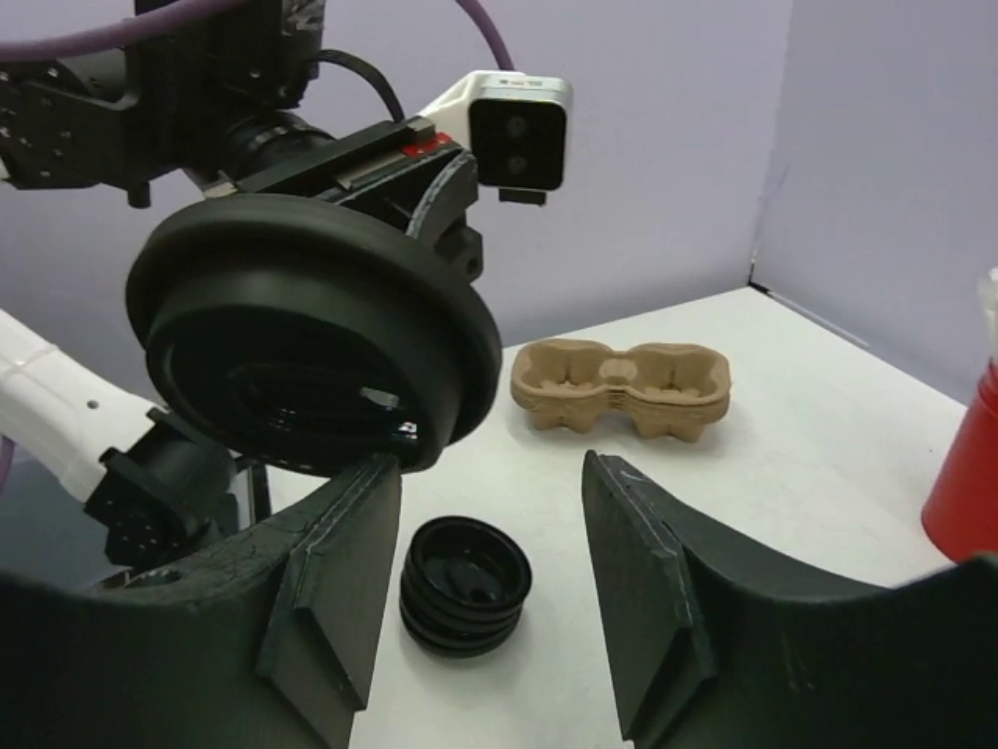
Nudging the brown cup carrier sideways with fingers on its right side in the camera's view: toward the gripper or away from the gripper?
Toward the gripper

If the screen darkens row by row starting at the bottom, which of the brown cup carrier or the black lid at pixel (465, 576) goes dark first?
The black lid

